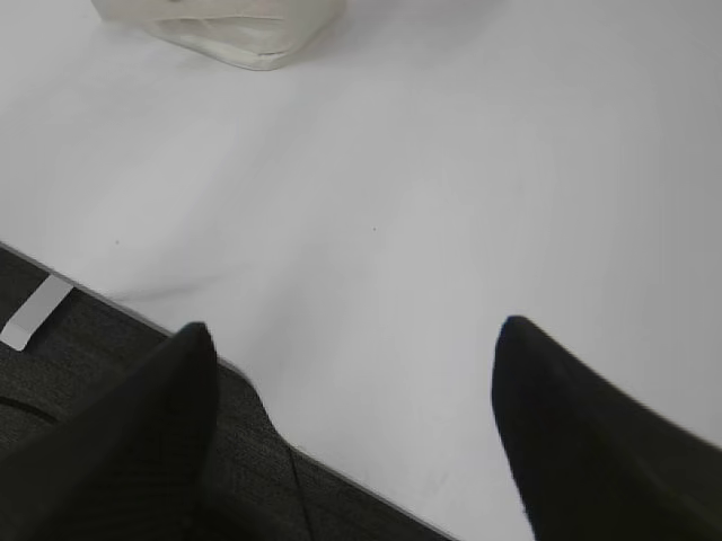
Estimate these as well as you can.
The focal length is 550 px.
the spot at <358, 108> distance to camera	44.6 centimetres
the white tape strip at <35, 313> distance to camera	121.1 centimetres
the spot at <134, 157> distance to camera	43.3 centimetres
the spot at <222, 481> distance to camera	101.9 centimetres
